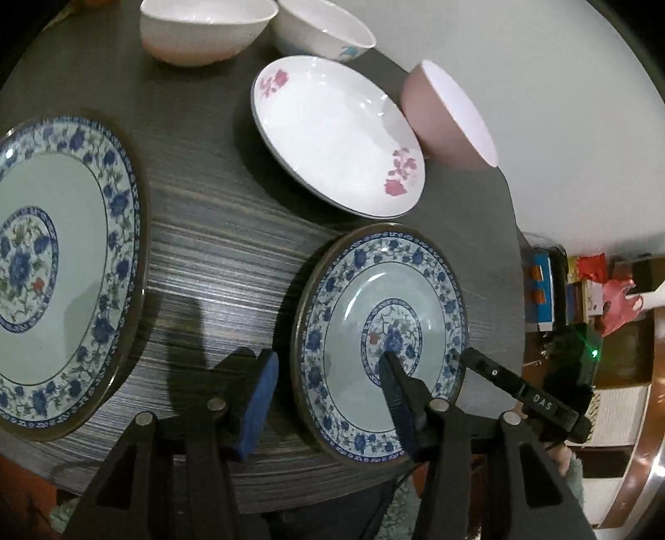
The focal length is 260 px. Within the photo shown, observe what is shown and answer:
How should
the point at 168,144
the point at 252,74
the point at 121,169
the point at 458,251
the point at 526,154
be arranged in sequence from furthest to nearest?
the point at 526,154
the point at 458,251
the point at 252,74
the point at 168,144
the point at 121,169

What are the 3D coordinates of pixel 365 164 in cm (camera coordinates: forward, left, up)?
(20.5, -3.3, 10.6)

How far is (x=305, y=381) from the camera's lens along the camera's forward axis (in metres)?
0.140

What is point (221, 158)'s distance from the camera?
0.144 metres

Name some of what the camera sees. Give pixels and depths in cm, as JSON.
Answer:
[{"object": "pink bowl", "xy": [449, 121], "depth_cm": 17.6}, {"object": "white floral plate", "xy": [332, 124], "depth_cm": 19.1}]

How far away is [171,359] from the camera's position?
11.8cm

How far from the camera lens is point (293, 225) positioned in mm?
168

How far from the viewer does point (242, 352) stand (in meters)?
0.141

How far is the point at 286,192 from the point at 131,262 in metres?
0.111

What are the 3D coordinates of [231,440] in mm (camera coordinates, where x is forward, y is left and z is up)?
(62, 28, -46)

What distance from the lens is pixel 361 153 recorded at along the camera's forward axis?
20.4cm

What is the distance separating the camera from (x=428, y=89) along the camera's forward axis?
0.171 metres

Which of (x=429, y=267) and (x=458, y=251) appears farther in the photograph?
(x=458, y=251)

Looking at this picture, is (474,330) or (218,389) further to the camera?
(474,330)

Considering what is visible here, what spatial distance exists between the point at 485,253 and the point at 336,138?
287mm

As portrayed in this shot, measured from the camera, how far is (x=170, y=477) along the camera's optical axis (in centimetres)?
5.2

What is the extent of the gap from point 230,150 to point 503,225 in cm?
51.3
